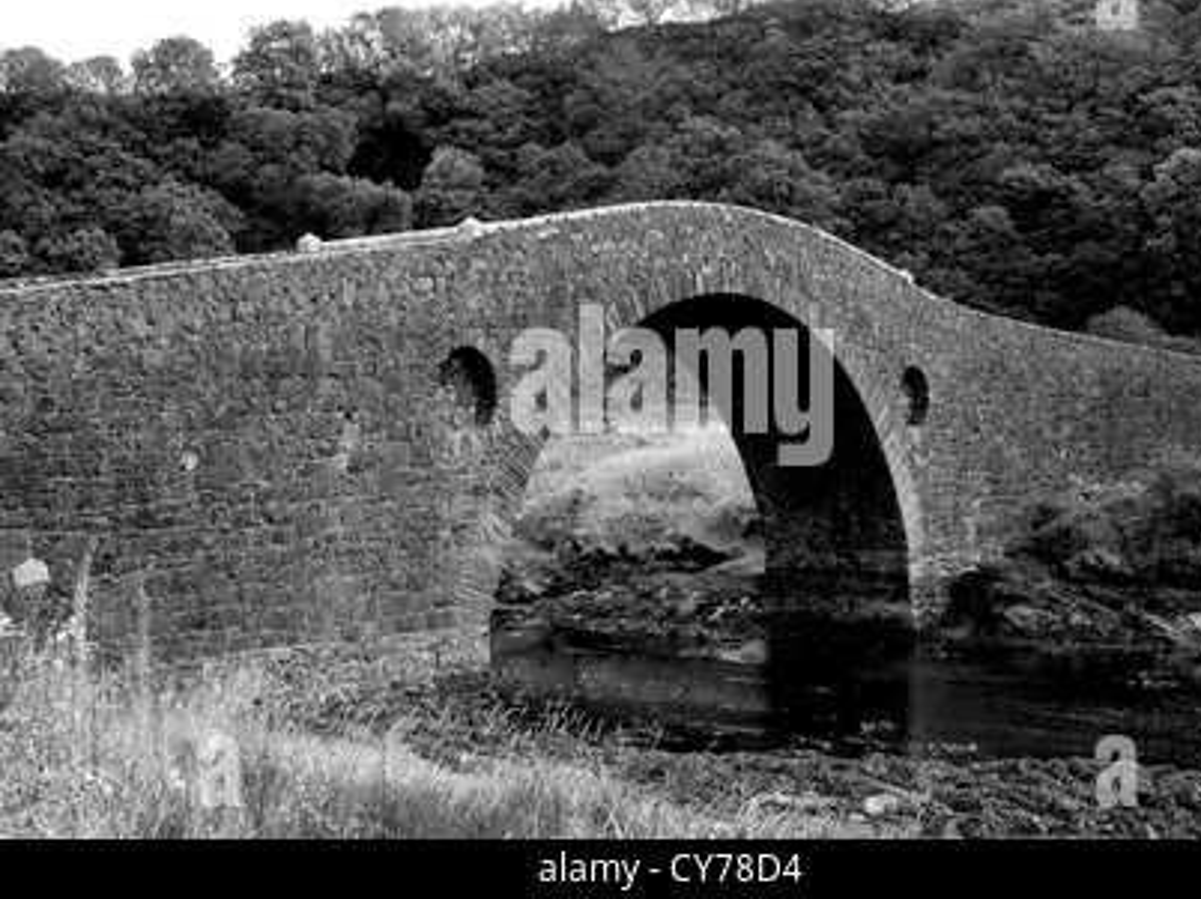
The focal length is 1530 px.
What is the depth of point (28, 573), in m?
10.609
